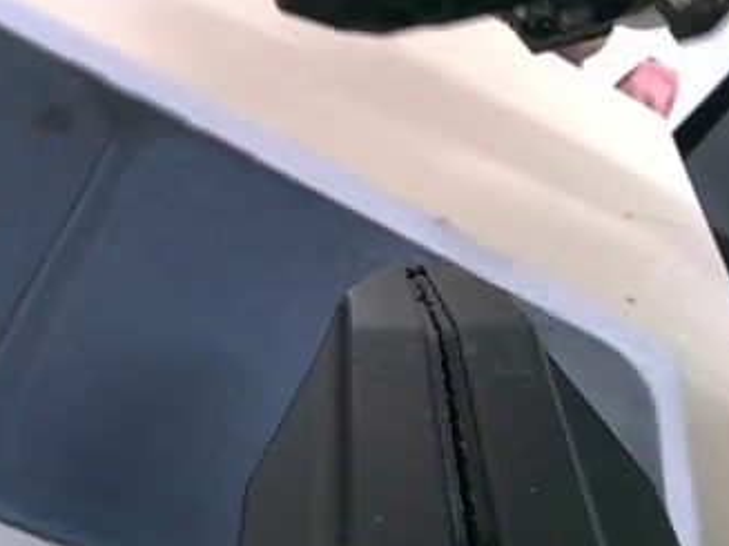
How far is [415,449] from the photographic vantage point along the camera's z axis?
0.066 meters

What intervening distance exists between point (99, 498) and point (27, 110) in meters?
0.083

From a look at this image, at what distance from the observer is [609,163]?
51.1 cm

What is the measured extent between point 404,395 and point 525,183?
1.186ft

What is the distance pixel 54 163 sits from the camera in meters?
0.167

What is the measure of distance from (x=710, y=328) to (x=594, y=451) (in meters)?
0.382

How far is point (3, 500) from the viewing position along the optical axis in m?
0.125

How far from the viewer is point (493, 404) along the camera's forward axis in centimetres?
7.0

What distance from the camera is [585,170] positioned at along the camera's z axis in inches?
18.82

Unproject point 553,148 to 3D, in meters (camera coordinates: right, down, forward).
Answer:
(0.103, -0.068, 0.480)

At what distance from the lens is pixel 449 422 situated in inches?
2.73

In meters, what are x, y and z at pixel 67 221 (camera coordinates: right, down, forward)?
(-0.054, -0.009, 0.158)

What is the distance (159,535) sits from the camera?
0.438ft

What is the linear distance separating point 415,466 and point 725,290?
44.0cm

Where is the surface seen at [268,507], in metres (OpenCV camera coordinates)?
(-0.007, 0.018, 0.068)

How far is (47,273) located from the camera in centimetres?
14.8
